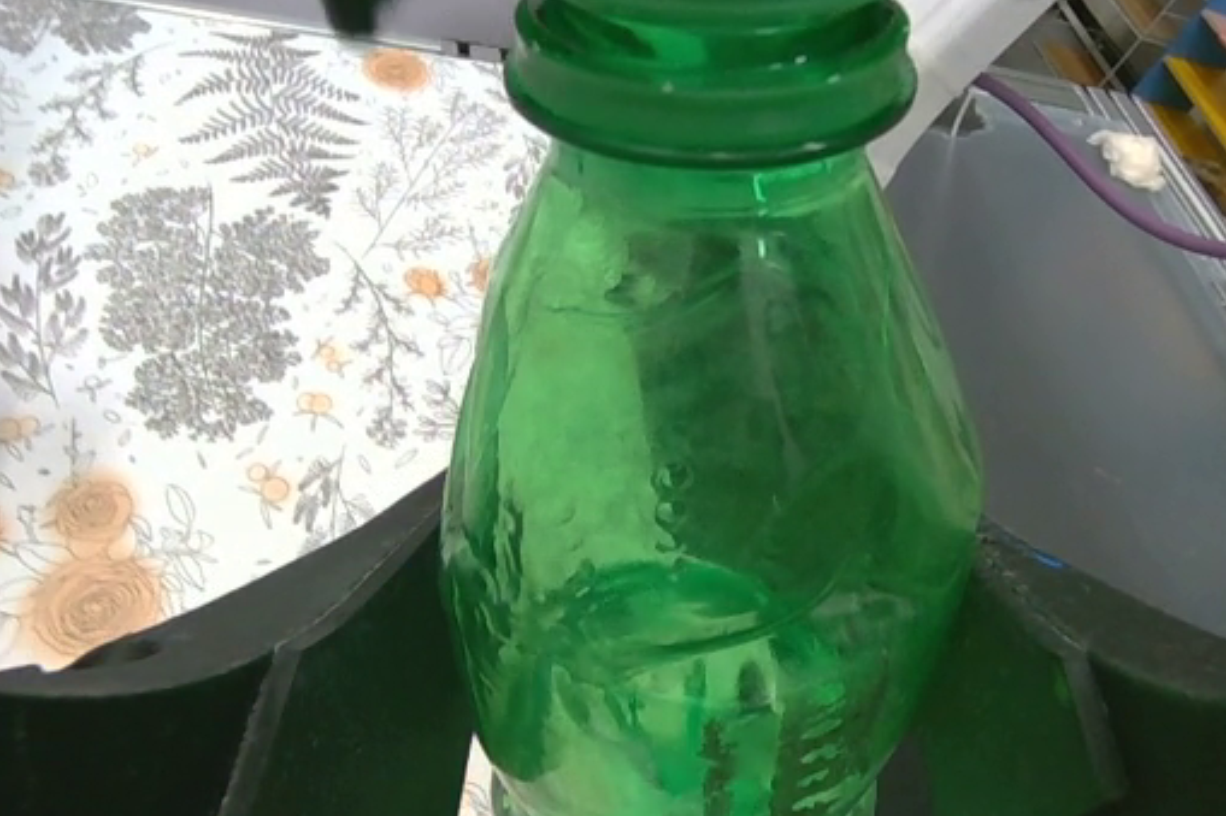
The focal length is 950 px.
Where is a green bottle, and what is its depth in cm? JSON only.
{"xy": [716, 482], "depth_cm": 7.9}
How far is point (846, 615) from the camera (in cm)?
8.6
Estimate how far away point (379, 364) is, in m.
0.460
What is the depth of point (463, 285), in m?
0.505
